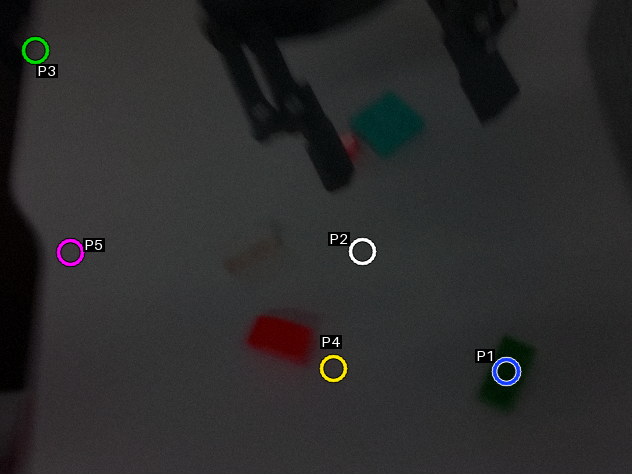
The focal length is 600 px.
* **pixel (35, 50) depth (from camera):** 16.0 inches.
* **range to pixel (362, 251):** 12.3 inches.
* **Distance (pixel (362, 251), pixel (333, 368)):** 2.5 inches.
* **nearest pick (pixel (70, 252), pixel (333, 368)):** Pixel (333, 368).
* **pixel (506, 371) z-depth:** 10.7 inches.
